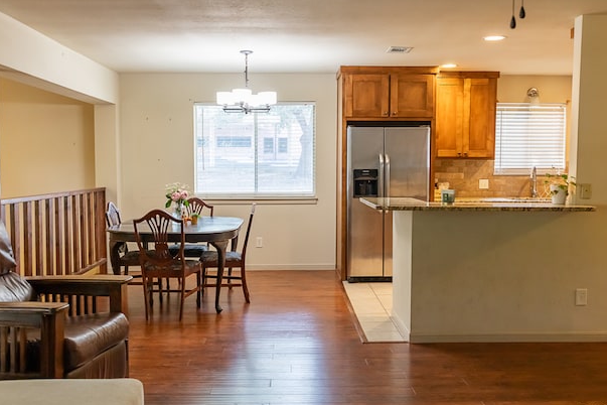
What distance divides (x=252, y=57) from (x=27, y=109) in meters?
2.86

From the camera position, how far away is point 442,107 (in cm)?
619

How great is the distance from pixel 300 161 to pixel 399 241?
2.54 meters

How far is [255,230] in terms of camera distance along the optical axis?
6641mm

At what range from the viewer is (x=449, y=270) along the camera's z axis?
3.94m

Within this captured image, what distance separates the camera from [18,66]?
13.2ft

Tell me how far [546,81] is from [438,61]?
5.68 feet

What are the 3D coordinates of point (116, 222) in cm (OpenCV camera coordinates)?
(-185, 19, 538)

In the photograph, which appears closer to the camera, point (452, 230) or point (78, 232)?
point (452, 230)

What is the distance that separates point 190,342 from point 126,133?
3399mm

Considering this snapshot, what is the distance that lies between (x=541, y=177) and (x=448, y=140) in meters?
1.33

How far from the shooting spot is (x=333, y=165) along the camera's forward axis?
6581 mm

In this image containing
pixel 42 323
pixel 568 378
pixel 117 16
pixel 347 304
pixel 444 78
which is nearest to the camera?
pixel 42 323

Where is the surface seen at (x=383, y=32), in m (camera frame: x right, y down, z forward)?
(0.64, -1.37, 4.42)

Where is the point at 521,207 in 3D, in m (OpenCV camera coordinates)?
(1.50, 0.03, 3.75)

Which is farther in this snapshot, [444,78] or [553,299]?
[444,78]

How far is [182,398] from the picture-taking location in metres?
2.99

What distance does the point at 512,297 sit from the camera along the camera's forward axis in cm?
396

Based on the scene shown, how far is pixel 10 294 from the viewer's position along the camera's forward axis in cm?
303

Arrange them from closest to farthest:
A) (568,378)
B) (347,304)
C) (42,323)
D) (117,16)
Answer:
(42,323)
(568,378)
(117,16)
(347,304)

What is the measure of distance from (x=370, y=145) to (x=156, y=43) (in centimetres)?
243

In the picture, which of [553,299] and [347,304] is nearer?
[553,299]

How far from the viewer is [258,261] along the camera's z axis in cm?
666
